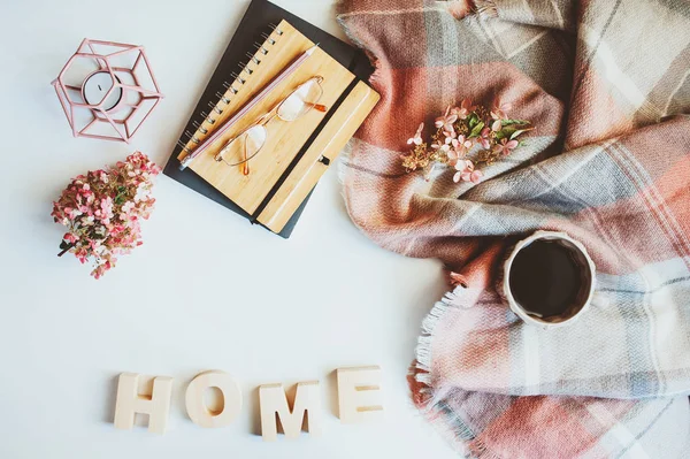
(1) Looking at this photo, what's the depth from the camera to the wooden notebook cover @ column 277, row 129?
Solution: 93.2 cm
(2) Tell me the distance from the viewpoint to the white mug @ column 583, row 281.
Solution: 90.6 cm
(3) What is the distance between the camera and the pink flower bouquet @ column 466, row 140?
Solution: 94.5 cm
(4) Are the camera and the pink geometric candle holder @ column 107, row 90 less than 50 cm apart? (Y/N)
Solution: N
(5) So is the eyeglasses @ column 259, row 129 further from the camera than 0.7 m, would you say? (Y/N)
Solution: Y
